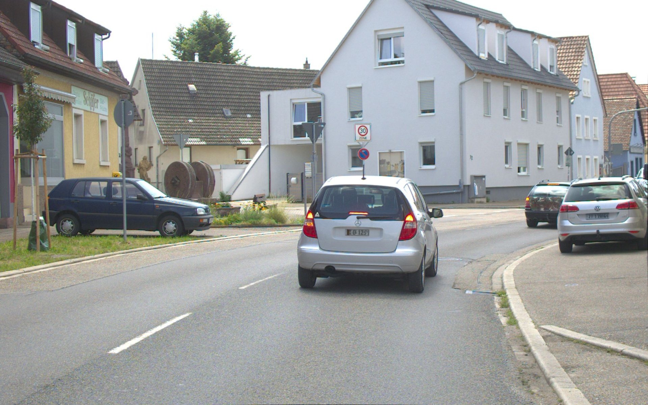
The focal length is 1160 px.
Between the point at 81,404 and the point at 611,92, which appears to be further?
the point at 611,92

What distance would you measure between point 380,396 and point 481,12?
51.4 metres

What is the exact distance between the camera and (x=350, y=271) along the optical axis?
15.3 m

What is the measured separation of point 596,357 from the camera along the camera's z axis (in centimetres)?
1009

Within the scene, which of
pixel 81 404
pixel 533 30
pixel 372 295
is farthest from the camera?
pixel 533 30

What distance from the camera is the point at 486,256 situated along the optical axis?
22680 mm

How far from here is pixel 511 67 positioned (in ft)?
194

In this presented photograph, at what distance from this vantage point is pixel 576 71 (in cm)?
7178

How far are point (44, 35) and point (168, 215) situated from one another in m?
10.8

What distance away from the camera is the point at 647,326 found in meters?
11.4

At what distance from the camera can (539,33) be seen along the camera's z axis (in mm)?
64840

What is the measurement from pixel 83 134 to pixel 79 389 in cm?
3119

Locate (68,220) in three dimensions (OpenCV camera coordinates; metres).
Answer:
(-6.02, 0.51, 27.50)

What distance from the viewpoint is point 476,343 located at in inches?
434

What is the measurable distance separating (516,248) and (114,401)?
1766 centimetres

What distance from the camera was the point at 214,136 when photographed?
7745 centimetres

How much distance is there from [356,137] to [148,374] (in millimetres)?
51757

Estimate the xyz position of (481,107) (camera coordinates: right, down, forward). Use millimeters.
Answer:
(7798, -4397, 56463)

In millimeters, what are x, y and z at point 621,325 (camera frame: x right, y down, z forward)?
(3006, 1271, 11597)

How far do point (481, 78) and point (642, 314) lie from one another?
1775 inches

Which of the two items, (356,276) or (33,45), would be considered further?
(33,45)

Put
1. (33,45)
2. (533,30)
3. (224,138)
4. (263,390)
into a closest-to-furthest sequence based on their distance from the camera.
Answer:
1. (263,390)
2. (33,45)
3. (533,30)
4. (224,138)
